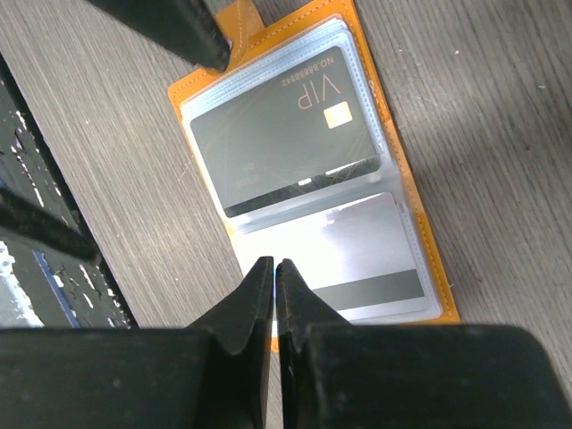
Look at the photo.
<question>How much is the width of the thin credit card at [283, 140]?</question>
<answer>5.3 centimeters.</answer>
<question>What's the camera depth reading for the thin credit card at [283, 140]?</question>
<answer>17.6 centimeters.</answer>
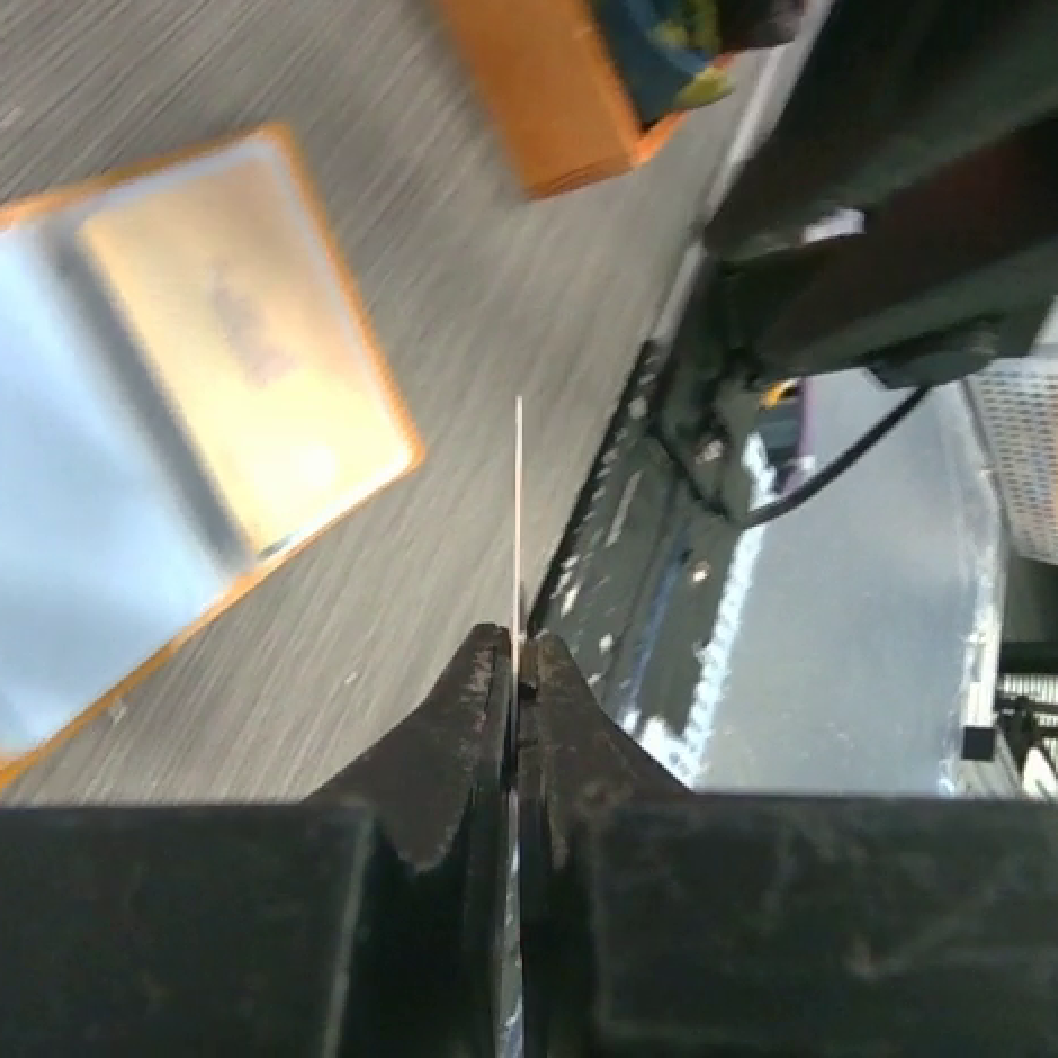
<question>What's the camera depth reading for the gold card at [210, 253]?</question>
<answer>22.9 centimeters.</answer>
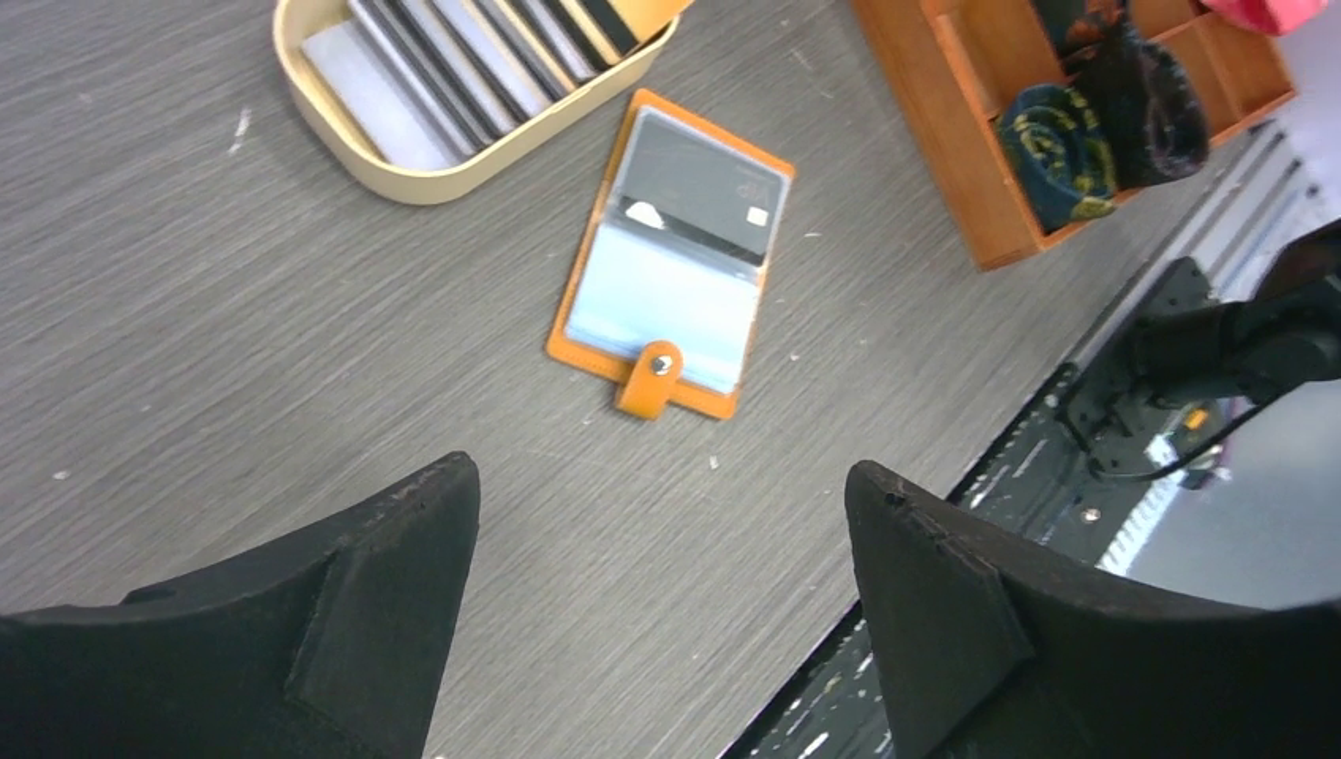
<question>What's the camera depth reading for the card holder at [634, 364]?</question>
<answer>34.8 centimeters.</answer>
